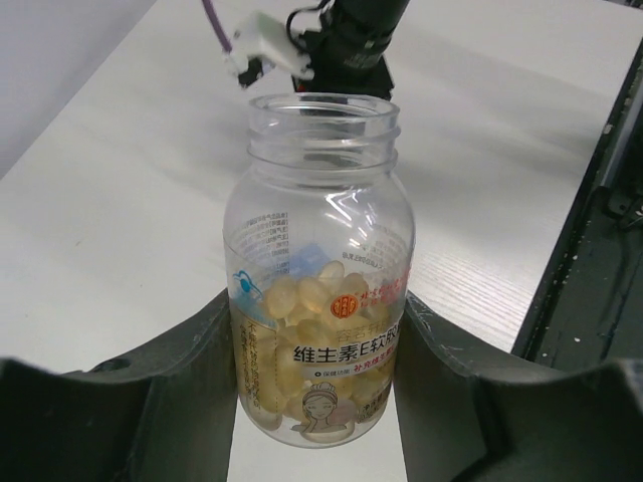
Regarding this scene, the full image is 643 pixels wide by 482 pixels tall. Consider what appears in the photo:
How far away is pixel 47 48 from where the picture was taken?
524 millimetres

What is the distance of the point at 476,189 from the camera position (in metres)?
0.477

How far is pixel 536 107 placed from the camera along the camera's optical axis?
50.7 cm

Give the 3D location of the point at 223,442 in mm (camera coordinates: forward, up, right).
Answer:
(103, -53, -27)

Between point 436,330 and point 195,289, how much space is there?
1.381ft

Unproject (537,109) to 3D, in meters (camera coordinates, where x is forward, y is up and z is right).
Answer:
(0.505, 0.174, 0.275)

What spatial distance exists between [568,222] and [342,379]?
453mm

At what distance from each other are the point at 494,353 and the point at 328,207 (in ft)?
0.155

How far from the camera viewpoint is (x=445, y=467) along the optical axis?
0.078 metres

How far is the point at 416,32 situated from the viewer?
0.568 m

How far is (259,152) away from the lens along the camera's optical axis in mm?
89

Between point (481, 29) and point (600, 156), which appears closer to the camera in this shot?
point (600, 156)

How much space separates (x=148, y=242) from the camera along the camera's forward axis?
501 millimetres

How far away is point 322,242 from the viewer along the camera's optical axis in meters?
0.089

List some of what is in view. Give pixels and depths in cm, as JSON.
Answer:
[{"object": "bottle", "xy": [316, 271], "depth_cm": 9.1}]

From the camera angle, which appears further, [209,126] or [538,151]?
[209,126]

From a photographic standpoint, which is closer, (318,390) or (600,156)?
(318,390)

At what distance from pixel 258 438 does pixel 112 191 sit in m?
0.374
